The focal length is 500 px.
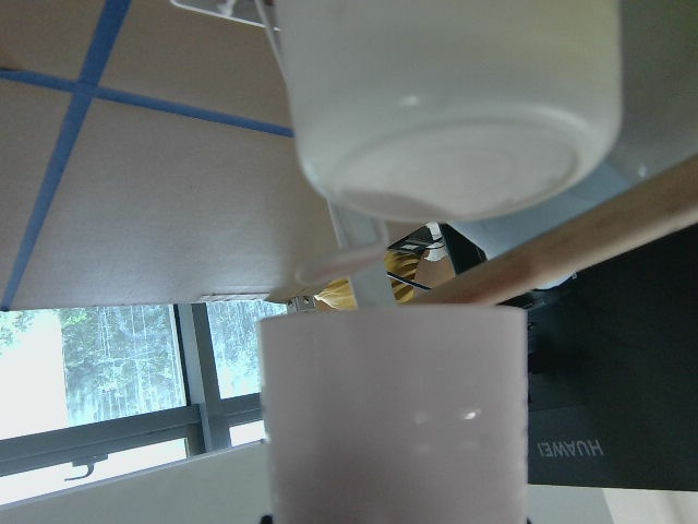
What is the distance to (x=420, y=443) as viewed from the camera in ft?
0.299

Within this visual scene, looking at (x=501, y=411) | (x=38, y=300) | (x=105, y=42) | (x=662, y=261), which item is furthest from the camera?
(x=38, y=300)

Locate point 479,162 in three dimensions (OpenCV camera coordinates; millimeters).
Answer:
(22, -17, 87)

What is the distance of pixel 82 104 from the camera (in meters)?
0.283

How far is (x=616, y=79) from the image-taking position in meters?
0.081

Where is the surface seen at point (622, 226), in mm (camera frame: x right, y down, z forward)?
(64, -8, 119)

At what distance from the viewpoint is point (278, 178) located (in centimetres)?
41.7

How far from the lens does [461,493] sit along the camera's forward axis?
0.308ft

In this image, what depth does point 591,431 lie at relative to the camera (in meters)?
0.591

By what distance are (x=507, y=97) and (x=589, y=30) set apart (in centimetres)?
1.5

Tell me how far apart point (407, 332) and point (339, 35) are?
50mm

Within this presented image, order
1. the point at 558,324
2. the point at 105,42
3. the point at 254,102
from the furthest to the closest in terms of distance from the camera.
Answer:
the point at 558,324 → the point at 254,102 → the point at 105,42

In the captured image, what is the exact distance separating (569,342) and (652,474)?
16.0 centimetres

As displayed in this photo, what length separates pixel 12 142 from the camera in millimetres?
299

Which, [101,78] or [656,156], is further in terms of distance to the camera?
[101,78]

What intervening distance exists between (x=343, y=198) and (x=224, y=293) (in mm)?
617

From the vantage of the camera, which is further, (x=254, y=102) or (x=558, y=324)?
(x=558, y=324)

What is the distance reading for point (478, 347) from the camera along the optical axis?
0.311 ft

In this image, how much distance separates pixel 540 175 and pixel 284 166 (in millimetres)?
327

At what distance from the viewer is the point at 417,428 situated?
91 mm

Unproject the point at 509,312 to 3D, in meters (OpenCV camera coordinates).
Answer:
(0.032, 0.010, 0.101)

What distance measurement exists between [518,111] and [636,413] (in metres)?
0.574
